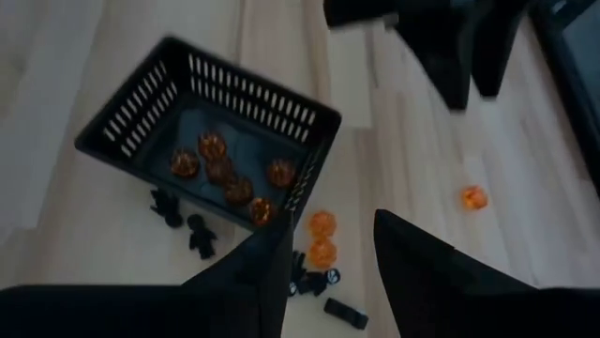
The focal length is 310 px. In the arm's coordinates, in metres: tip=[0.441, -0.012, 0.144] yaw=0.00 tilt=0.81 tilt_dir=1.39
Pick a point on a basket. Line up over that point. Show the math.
Basket: pixel (188, 95)
Where the gripper would land: (282, 271)
Gap right in the image ~ -0.092 m
Gap up in the image ~ 0.149 m
Image right, in the arm's axes = (cos(yaw), sin(yaw)) = (cos(0.00), sin(0.00)) = (1.000, 0.000)
Image up, in the arm's axes = (-sin(yaw), cos(yaw)) = (0.000, 1.000)
Move = gap right * image right + gap up * image up = -0.092 * (1.000, 0.000) + 0.149 * (0.000, 1.000) = (-0.092, 0.149) m
New position = tip + move = (0.441, -0.012) + (-0.092, 0.149) = (0.349, 0.137) m
Distance to move = sqrt((-0.092)**2 + 0.149**2) = 0.175 m
Lined up before moving (within 0.02 m)? 0.175 >= 0.02, so no
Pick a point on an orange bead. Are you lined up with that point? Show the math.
Orange bead: pixel (473, 193)
Where the gripper would land: (282, 271)
Gap right in the image ~ 0.180 m
Gap up in the image ~ 0.072 m
Image right, in the arm's axes = (cos(yaw), sin(yaw)) = (cos(0.00), sin(0.00)) = (1.000, 0.000)
Image up, in the arm's axes = (-sin(yaw), cos(yaw)) = (0.000, 1.000)
Move = gap right * image right + gap up * image up = 0.180 * (1.000, 0.000) + 0.072 * (0.000, 1.000) = (0.180, 0.072) m
New position = tip + move = (0.441, -0.012) + (0.180, 0.072) = (0.621, 0.060) m
Distance to move = sqrt(0.180**2 + 0.072**2) = 0.194 m
Lined up (within 0.02 m)? 0.194 >= 0.02, so no
